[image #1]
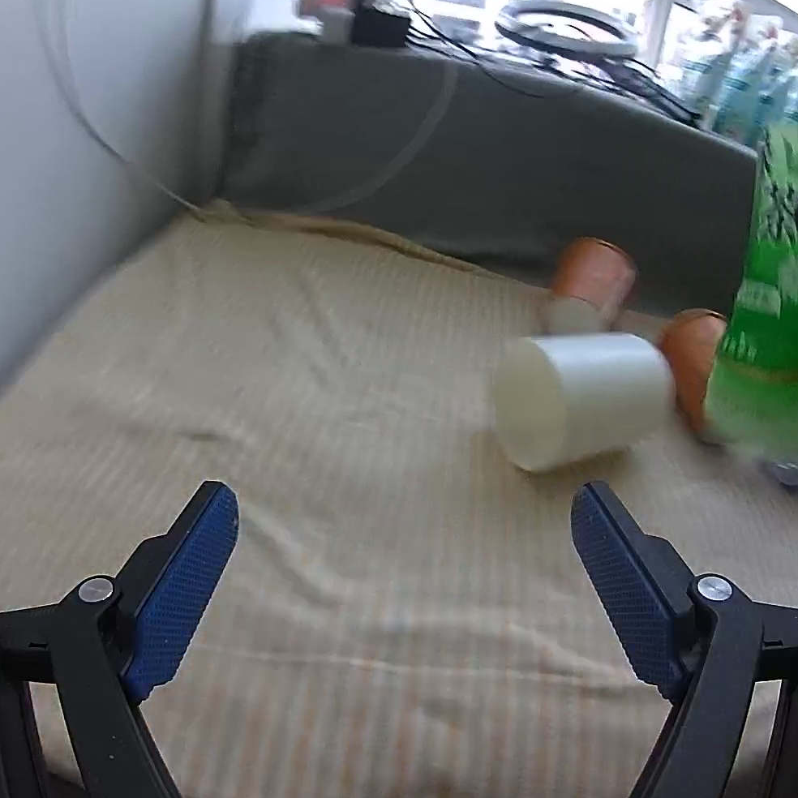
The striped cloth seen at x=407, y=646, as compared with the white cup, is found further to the left in the image.
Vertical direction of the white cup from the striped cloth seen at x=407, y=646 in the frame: up
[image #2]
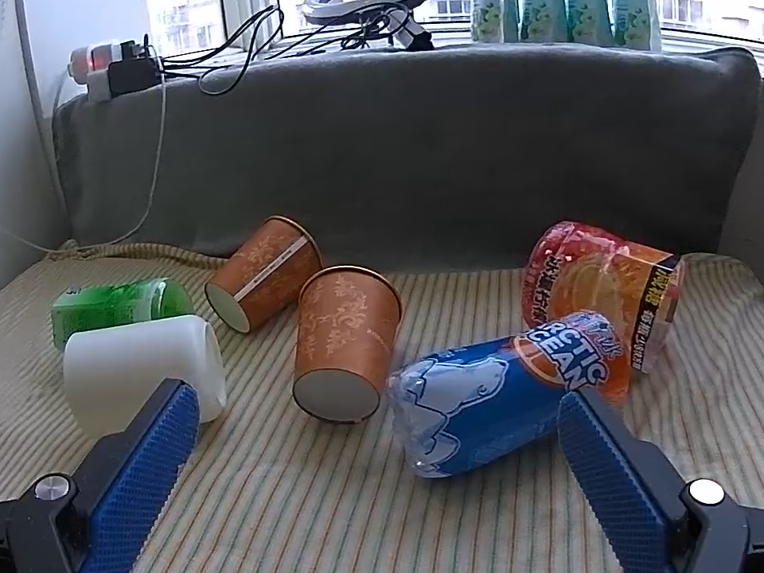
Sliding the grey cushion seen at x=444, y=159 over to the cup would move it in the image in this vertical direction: down.
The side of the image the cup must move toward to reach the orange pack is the right.
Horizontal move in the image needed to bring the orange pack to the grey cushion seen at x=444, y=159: left.
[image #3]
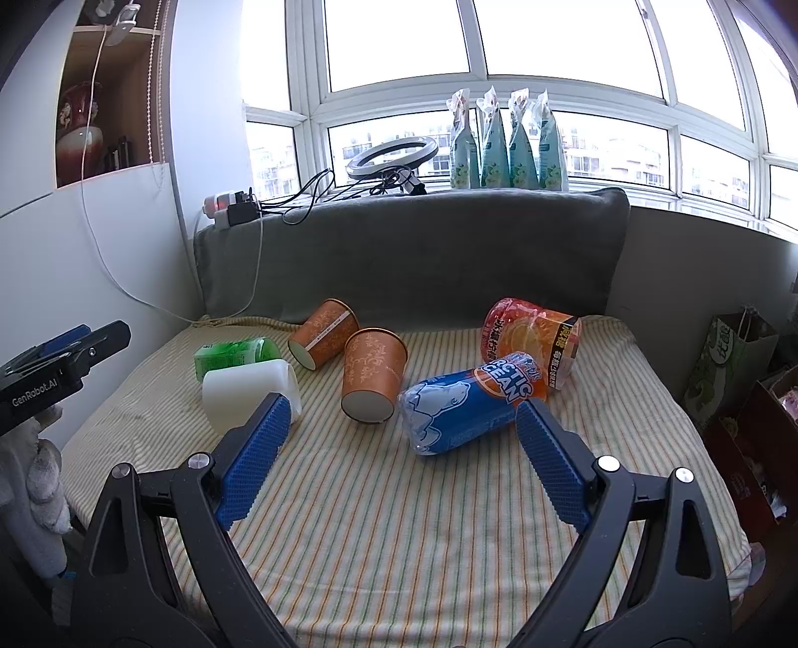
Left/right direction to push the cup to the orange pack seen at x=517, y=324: right.
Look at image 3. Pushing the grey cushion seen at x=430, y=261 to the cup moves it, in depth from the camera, closer
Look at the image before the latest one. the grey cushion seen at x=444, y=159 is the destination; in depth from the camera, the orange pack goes farther
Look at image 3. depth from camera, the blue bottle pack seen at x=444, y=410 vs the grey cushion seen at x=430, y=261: closer
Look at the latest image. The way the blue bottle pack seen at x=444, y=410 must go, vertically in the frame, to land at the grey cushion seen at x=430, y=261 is up.
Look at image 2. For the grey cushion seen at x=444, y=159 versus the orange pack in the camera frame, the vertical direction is up.
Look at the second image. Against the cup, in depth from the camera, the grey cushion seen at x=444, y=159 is farther.
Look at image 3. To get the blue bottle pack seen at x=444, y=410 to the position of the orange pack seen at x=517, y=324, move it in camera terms 84 mm right, 64 mm up and 69 mm forward.
